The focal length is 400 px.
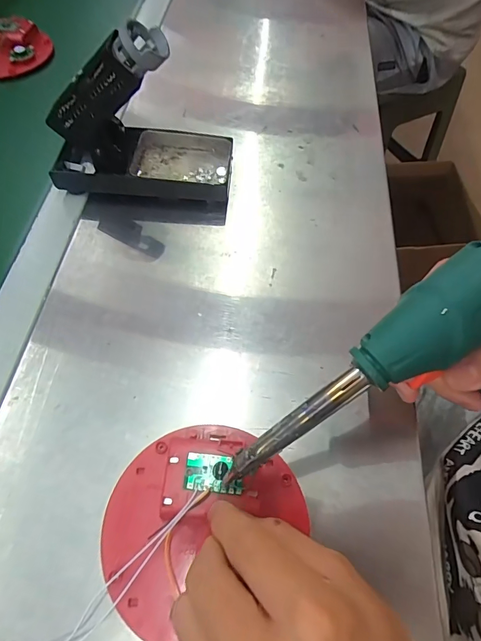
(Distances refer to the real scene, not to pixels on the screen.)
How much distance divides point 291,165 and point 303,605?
391 millimetres

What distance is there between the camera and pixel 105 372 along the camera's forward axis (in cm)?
30.0

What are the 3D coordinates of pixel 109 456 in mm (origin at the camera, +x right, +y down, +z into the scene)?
(-87, 91, 266)

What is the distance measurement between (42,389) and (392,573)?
1.708ft

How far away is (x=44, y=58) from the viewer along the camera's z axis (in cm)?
54.2

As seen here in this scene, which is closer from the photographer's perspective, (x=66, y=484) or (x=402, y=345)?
(x=402, y=345)

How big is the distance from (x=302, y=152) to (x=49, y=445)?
0.376 m

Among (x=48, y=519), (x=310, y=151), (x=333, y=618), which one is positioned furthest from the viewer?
(x=310, y=151)

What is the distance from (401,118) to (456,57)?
18.5 cm

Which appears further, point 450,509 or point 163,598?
point 450,509

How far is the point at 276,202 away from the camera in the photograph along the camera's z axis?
1.293ft

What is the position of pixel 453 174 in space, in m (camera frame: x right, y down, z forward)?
(0.548, -0.377, 1.027)

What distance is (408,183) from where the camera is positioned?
104.2 centimetres

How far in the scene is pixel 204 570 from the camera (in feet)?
0.610

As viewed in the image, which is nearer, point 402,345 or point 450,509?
point 402,345

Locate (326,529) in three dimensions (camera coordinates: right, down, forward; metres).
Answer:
(0.125, 0.301, 0.575)

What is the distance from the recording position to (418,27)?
0.879m

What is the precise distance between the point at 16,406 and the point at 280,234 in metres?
0.260

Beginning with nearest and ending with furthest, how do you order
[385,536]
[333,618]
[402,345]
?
[333,618]
[402,345]
[385,536]

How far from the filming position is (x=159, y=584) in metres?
0.228

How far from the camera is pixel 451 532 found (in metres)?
0.304

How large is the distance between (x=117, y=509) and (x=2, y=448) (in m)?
0.092

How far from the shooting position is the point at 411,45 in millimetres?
899
